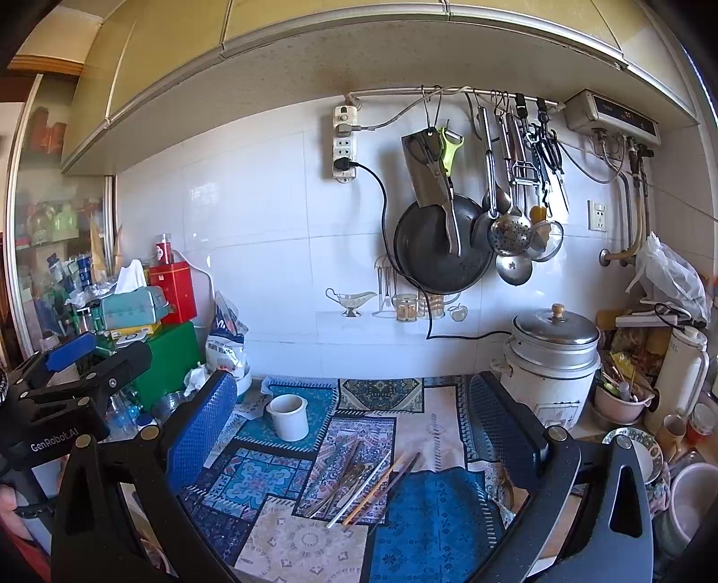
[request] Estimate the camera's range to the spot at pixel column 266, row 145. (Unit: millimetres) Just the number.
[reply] 660
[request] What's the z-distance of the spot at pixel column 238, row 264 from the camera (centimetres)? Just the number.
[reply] 76.1
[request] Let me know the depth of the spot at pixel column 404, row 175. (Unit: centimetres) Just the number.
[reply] 62.4
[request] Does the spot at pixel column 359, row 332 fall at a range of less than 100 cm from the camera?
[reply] Yes.
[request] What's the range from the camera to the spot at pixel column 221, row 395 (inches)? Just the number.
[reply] 4.0
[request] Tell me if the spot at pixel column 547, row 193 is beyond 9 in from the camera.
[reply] Yes.
